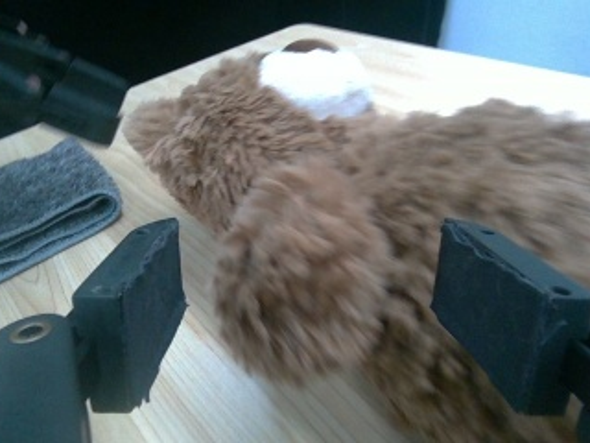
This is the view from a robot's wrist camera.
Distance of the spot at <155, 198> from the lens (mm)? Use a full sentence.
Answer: The depth of the spot at <155, 198> is 317 mm.
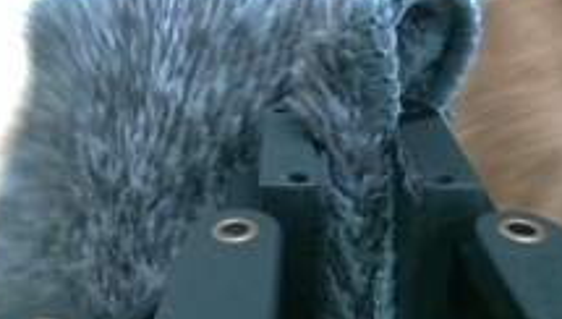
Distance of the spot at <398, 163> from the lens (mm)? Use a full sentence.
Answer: The depth of the spot at <398, 163> is 91 mm.
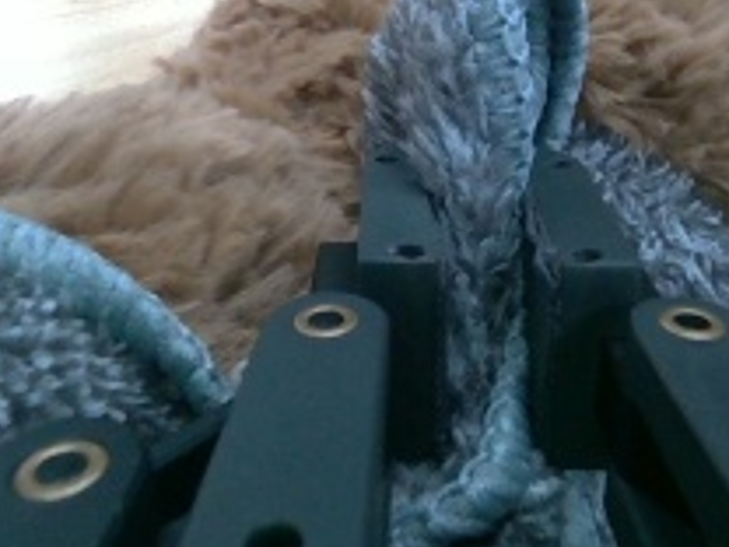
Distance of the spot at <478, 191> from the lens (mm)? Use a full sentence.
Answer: The depth of the spot at <478, 191> is 99 mm.
